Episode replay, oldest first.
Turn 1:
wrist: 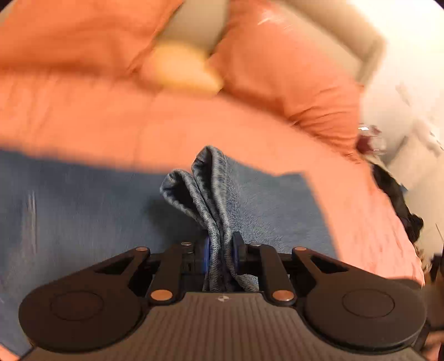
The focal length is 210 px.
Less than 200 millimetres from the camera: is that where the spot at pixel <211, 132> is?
Nope
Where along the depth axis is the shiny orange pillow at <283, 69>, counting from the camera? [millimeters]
518
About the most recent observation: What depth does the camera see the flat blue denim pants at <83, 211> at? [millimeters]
185
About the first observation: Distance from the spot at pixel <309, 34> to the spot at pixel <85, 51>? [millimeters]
797
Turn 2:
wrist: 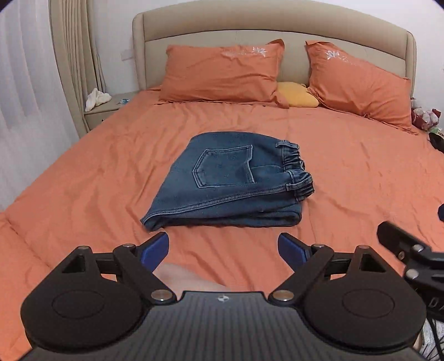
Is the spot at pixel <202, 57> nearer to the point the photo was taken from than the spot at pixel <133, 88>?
Yep
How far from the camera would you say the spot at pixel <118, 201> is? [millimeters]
428
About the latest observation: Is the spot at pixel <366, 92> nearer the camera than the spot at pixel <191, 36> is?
Yep
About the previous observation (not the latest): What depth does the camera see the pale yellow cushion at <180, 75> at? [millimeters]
459
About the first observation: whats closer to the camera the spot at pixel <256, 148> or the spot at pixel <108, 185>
spot at pixel <108, 185>
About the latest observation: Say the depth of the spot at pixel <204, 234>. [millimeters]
375
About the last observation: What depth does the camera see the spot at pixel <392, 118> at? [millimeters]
736
